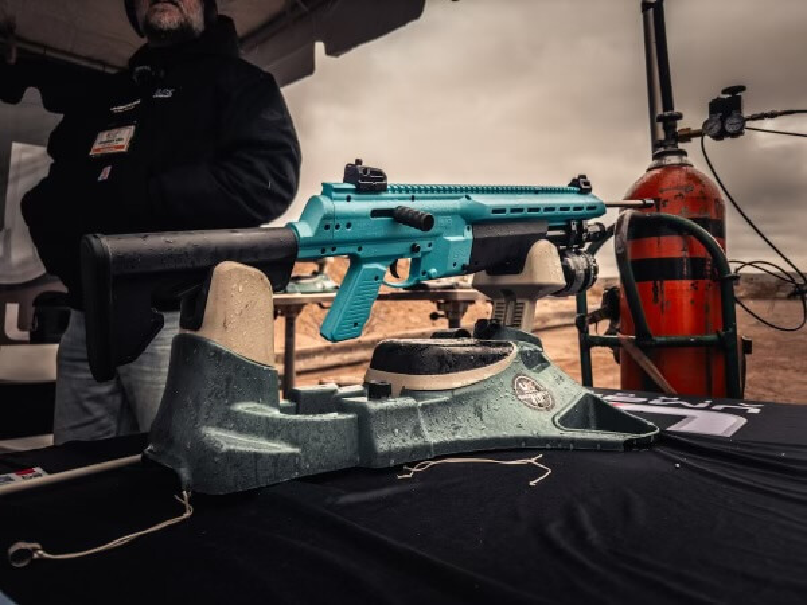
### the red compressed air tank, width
247mm

